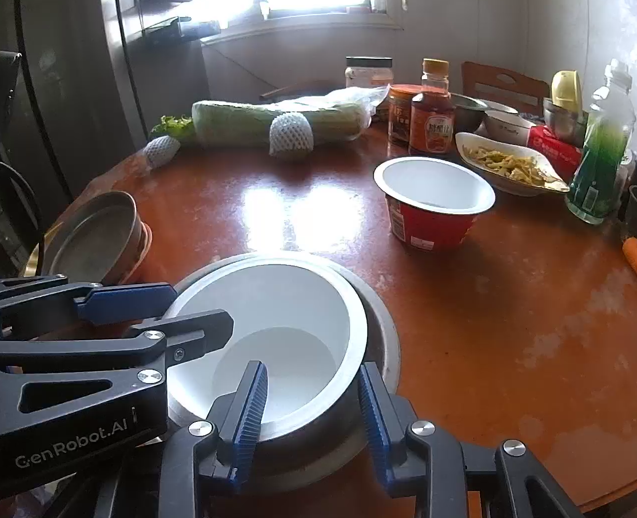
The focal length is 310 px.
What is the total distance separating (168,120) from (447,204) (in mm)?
504

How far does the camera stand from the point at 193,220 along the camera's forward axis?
0.323 metres

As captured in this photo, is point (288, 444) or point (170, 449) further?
point (288, 444)

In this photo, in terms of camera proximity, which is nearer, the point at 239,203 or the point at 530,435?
the point at 530,435

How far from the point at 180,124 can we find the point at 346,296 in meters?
0.496

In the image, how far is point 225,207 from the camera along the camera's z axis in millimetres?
336

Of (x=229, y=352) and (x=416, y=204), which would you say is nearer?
(x=229, y=352)

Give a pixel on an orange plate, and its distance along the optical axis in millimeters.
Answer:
(147, 245), 244 millimeters

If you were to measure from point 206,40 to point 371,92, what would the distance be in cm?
122.6

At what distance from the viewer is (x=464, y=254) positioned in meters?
0.254

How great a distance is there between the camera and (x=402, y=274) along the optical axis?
0.239 metres

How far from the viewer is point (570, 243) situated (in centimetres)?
26.3

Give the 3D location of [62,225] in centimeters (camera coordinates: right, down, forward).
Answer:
(-28.0, -4.5, 24.9)

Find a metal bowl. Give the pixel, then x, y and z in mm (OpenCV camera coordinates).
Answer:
(383,333), at (32, 36, 146)

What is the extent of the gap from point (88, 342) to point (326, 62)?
1.456 meters

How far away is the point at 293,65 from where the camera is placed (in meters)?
1.213

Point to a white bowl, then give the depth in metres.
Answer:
(281, 298), 0.178 metres

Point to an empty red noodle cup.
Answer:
(431, 203)

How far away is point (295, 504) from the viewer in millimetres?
118

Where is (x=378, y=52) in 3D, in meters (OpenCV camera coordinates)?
(0.267, -0.936, 1.137)

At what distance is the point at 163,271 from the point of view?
261 mm
